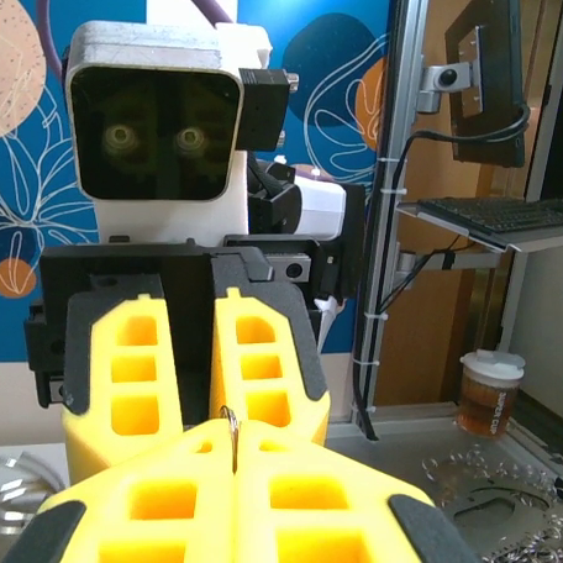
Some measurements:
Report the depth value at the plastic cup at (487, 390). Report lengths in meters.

Roughly 0.794 meters

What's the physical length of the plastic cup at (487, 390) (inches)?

Roughly 5.7 inches

